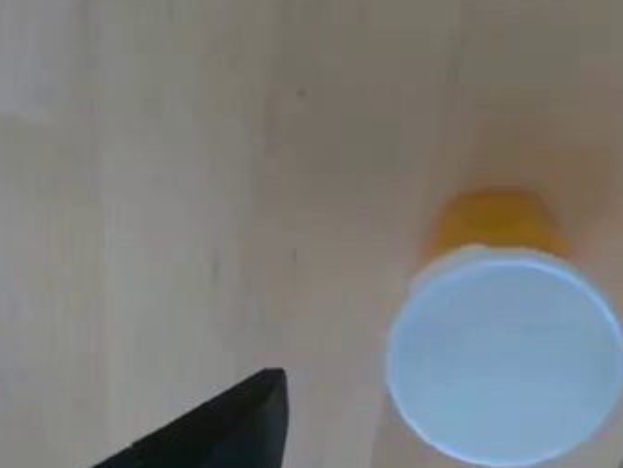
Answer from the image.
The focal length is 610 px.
offset from gripper axis to the white cap (cm; count right and up as positive) = (+1.0, +0.4)
end effector to the white cap axial (cm) = 0.6
